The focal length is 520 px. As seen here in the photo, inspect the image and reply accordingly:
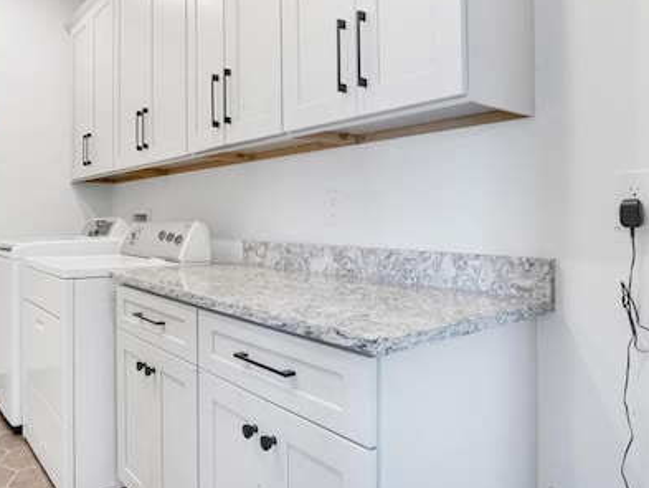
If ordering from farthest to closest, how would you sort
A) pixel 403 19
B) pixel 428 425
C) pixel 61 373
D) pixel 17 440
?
pixel 17 440 → pixel 61 373 → pixel 403 19 → pixel 428 425

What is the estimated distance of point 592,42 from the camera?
1.31m

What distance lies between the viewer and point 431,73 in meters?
1.22

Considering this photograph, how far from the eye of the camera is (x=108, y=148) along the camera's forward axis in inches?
107

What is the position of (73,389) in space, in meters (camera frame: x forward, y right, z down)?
(1.78, -0.89, 0.52)

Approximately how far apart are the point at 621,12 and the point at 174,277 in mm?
1408

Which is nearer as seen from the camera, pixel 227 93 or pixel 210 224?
pixel 227 93

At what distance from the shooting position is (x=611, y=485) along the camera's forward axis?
136 cm

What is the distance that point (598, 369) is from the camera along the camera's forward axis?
1.35 meters

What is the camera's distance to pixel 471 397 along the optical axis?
1.18 m

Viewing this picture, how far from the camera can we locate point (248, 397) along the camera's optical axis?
4.01ft

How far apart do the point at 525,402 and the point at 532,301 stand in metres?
0.25

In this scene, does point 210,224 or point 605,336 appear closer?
point 605,336

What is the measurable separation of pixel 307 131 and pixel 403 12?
44cm

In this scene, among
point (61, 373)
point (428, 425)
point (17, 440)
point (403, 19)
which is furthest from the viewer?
point (17, 440)

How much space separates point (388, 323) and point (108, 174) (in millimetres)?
2285

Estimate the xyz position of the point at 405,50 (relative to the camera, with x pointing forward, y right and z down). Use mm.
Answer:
(1262, 187, -461)

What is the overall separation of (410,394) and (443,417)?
123 mm

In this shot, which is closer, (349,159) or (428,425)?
(428,425)

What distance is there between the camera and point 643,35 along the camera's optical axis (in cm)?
124

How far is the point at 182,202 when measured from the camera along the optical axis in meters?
2.73

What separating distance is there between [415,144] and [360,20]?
43cm

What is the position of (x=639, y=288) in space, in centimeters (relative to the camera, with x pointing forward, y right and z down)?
(127, 68, 9)
